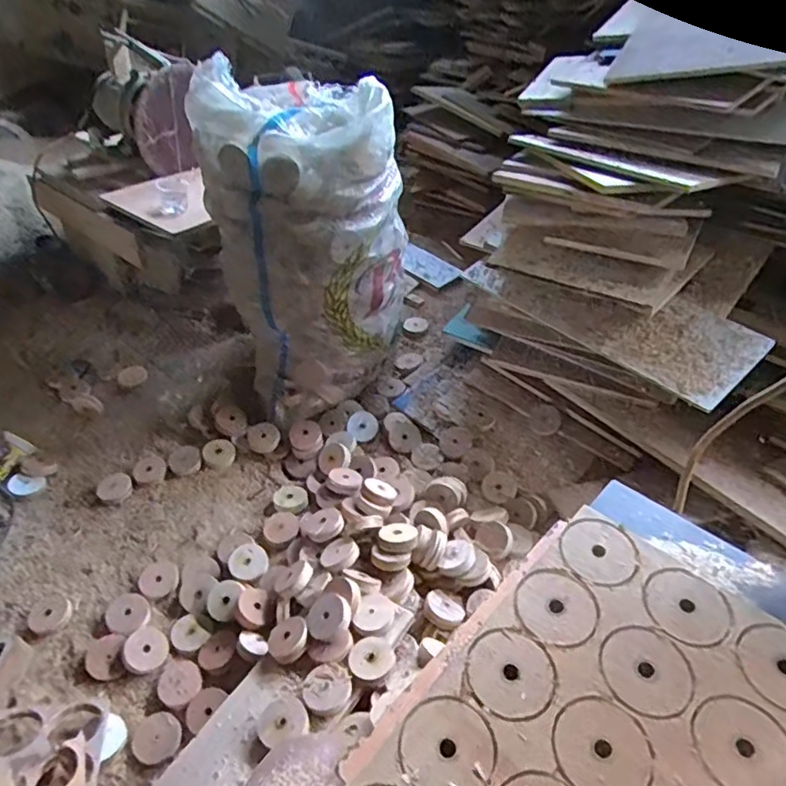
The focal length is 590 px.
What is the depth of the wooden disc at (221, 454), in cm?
118.8
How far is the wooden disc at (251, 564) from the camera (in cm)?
98.8
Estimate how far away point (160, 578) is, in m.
0.99
